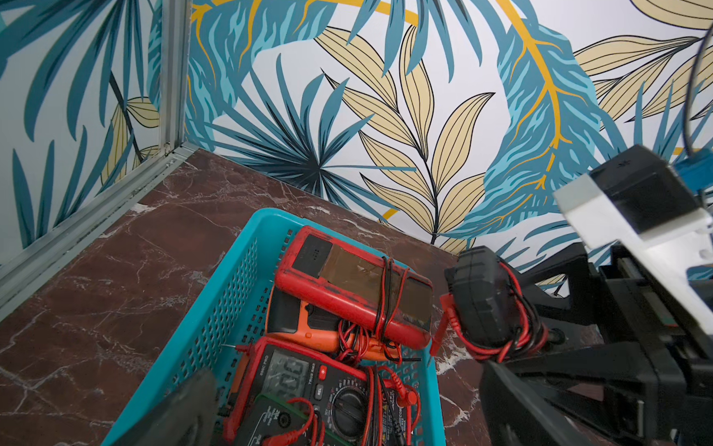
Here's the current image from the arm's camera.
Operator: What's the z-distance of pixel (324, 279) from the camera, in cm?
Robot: ~31 cm.
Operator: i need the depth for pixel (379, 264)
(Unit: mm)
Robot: ~351 mm.
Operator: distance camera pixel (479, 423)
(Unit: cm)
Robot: ~42 cm.
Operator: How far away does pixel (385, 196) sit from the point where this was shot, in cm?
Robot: ~68 cm.
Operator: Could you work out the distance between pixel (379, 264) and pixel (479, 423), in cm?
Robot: ~29 cm.
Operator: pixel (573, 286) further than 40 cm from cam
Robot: No.
